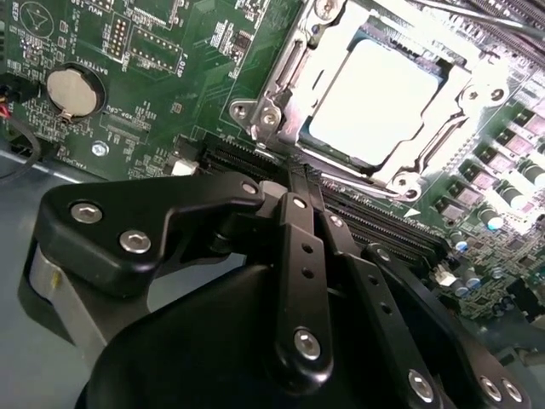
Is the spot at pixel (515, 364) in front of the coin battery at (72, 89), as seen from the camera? no
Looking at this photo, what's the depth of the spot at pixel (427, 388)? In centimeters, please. 6.4 cm
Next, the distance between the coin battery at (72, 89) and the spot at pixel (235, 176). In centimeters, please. 8.3 cm
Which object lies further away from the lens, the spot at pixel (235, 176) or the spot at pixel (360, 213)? the spot at pixel (360, 213)
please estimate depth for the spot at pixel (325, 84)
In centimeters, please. 13.4 cm
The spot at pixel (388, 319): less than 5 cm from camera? no
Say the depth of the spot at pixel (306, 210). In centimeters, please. 11.6 cm
